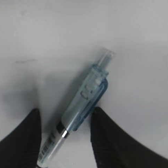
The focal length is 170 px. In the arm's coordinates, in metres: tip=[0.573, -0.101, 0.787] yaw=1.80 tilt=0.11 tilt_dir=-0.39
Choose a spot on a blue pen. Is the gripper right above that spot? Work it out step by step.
Blue pen: at (84, 101)
Going straight down, the gripper lands at: (65, 113)
Offset right in the picture ≈ 0.013 m
Offset up in the picture ≈ 0.016 m
Picture right, in the arm's axes = (cos(yaw), sin(yaw)) = (cos(1.80), sin(1.80)) = (-0.227, 0.974)
Picture up, in the arm's axes = (-sin(yaw), cos(yaw)) = (-0.974, -0.227)
Move = offset right * picture right + offset up * picture up = 0.013 * (-0.227, 0.974) + 0.016 * (-0.974, -0.227) = (-0.019, 0.009) m
Target = tip + move = (0.573, -0.101) + (-0.019, 0.009) = (0.554, -0.092) m
Length of the move = sqrt((-0.019)^2 + 0.009^2) = 0.021 m
Lined up (within 0.02 m)? 0.021 >= 0.02, so no
